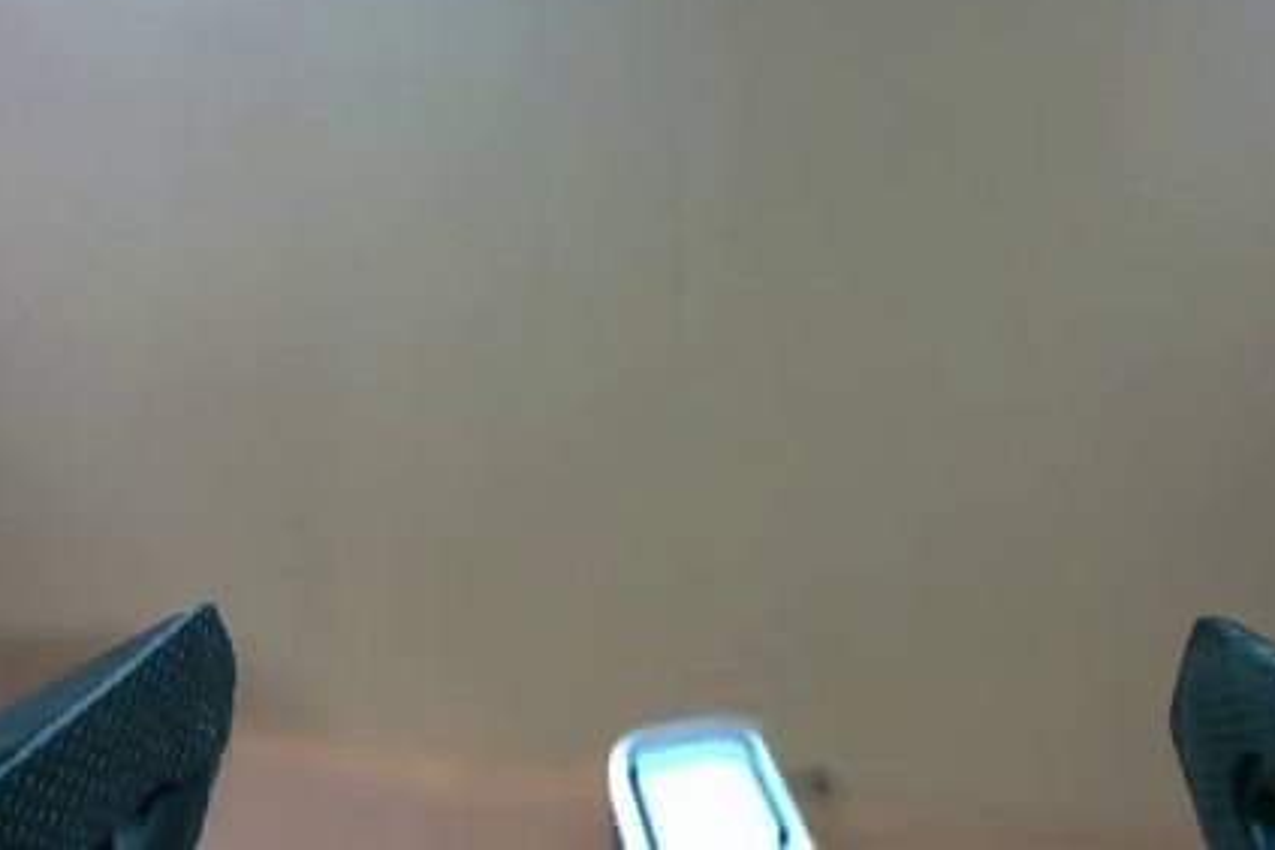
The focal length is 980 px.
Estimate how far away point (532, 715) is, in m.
0.693
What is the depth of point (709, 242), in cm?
64.7
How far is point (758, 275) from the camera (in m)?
0.640
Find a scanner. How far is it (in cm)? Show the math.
Location: (706, 797)
Edges: (610, 785), (785, 785)
Apparent size = 785 - 610 = 175 px
Real size ≈ 9.4 cm
Distance from the camera = focal length · real size / apparent size = 980 · 9.4 / 175 = 52.6 cm
